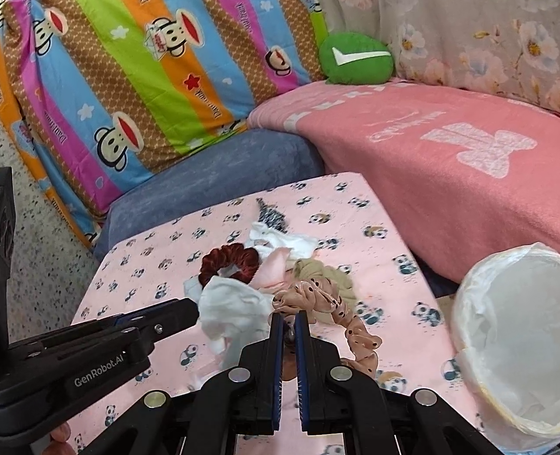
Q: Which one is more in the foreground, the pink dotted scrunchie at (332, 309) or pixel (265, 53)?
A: the pink dotted scrunchie at (332, 309)
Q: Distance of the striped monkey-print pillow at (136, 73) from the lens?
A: 75.2 cm
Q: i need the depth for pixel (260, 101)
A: 109.3 cm
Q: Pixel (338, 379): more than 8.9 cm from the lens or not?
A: no
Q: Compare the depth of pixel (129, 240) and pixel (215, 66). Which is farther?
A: pixel (215, 66)
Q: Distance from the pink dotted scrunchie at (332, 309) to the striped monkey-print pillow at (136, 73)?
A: 101.4 cm
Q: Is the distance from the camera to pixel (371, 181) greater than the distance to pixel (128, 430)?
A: yes
